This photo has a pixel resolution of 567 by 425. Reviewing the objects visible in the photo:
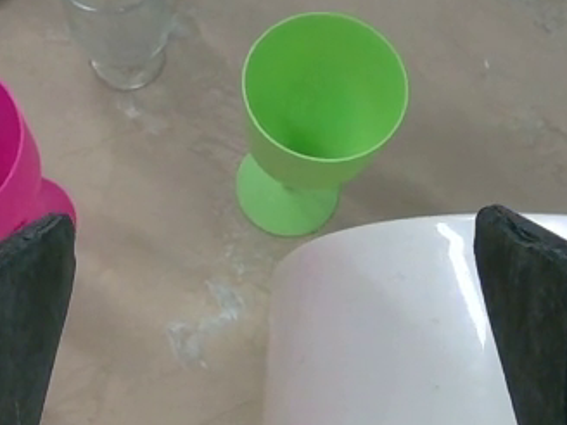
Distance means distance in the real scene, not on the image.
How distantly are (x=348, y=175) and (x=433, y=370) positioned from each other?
0.459ft

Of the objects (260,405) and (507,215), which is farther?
(260,405)

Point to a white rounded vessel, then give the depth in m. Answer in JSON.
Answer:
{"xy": [471, 396], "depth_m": 0.226}

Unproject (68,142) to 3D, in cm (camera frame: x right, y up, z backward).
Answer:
(-15.5, 5.0, -48.3)

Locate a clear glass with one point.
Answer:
[111,4]

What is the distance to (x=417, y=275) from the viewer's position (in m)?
0.24

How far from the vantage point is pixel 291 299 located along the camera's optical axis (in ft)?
0.98

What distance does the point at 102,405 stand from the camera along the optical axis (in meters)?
0.44

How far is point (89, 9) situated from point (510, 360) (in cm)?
33.2

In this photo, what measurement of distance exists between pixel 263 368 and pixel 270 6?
27.8cm

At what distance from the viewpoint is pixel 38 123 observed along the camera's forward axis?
48.4 centimetres

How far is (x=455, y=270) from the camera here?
23.9 cm

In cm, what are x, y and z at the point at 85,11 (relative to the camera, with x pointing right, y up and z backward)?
(-11.7, 11.8, -38.8)

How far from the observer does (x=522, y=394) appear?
12.7 cm

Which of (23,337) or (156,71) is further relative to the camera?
(156,71)

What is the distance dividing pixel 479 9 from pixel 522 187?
0.513 ft

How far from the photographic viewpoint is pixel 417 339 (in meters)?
0.24

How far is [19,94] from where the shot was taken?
19.23 inches

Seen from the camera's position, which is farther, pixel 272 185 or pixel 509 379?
pixel 272 185
